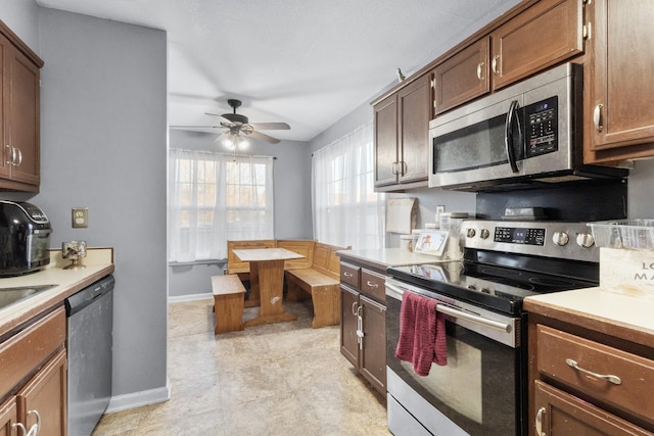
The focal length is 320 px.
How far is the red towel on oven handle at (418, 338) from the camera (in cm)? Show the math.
Opposite edges: (429, 297), (420, 376)
Actual size ≈ 34.5 cm
Size in pixels = √((429 - 420)² + (376 - 297)²) = 80 px
Depth = focal length × actual size / size in pixels = 320 × 34.5 / 80 = 138.0 cm
